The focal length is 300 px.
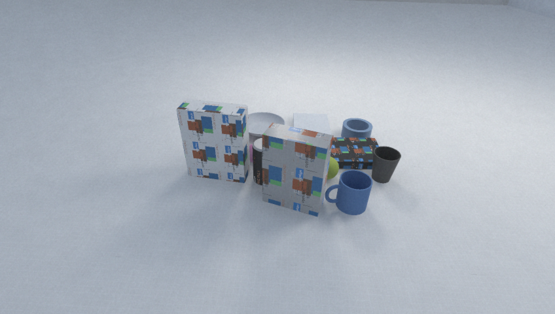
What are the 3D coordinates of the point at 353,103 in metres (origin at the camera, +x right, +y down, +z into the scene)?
(0.323, -0.228, 1.298)

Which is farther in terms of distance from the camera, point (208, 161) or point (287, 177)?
point (208, 161)

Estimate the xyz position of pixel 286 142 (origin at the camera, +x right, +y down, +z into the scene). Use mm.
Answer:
(19, -32, 667)

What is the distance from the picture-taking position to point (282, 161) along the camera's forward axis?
701mm

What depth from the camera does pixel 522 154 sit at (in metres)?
1.008

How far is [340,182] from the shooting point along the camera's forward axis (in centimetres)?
74.8

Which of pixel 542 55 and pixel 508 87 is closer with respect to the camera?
pixel 508 87

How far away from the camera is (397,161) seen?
820 mm

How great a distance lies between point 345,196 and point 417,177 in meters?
0.290

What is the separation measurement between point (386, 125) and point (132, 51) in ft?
5.070

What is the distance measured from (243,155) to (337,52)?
1.375 m

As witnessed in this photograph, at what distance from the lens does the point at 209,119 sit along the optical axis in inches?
29.67

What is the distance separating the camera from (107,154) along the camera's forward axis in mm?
953

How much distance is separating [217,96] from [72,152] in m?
0.587

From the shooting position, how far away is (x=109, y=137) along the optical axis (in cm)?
103.7

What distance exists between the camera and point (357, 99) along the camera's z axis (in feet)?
4.386

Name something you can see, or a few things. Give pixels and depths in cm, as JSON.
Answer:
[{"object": "bowl", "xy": [262, 122], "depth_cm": 113.3}, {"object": "box", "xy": [295, 167], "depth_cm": 69.6}, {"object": "cup", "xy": [384, 166], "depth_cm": 82.5}]

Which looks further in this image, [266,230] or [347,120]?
[347,120]
